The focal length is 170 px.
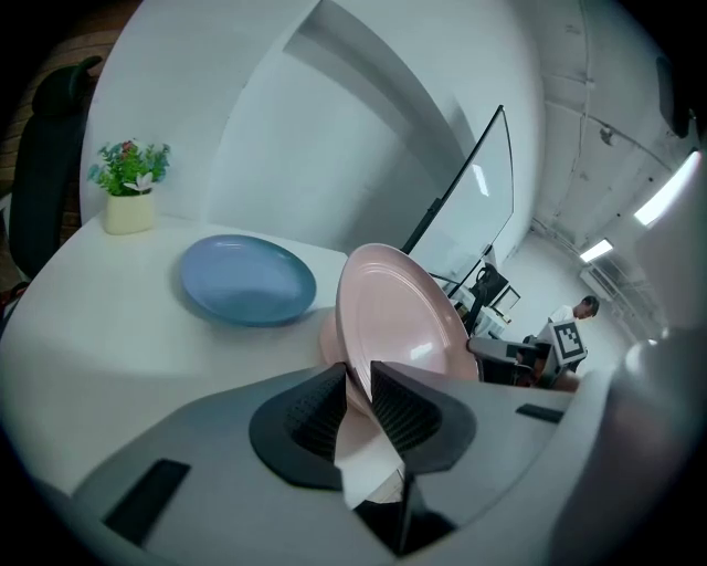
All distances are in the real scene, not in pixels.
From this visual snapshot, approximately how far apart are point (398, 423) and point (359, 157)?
2.642 ft

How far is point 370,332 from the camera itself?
6.07 inches

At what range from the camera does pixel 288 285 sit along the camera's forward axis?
33.2 centimetres

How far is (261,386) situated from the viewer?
69 mm

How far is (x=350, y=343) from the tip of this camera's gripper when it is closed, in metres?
0.02

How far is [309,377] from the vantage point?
83 mm

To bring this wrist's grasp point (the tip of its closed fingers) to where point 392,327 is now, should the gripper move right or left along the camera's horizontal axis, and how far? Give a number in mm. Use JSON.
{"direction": "right", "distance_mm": 31}

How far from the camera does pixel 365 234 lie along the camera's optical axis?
2.979 ft

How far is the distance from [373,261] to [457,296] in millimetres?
2104

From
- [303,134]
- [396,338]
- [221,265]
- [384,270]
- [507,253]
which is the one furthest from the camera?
[507,253]

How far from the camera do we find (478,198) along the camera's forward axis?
0.71 meters

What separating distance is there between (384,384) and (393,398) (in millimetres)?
10

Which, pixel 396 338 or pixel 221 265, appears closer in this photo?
pixel 396 338

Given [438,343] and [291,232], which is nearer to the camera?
[438,343]

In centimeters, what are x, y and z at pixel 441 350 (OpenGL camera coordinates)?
(12.0, -9.9, -21.0)

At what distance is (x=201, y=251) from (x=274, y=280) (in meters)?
0.15

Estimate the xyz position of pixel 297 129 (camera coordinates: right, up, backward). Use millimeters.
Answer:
(-200, 519, -438)

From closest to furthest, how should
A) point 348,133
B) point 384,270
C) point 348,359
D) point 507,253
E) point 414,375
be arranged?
point 414,375 < point 348,359 < point 384,270 < point 348,133 < point 507,253

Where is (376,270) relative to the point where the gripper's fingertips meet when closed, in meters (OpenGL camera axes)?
(0.015, 0.066, -0.078)

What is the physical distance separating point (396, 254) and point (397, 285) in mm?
40

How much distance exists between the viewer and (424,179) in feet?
2.76

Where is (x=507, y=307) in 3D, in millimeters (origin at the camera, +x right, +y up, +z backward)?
(2466, -438, -2149)

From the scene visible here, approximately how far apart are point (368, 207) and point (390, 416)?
33.41 inches

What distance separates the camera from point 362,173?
66.4cm

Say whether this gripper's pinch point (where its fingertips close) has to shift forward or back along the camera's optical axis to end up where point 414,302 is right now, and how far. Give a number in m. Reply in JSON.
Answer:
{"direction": "forward", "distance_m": 0.105}

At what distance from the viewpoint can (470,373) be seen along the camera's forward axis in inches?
7.58
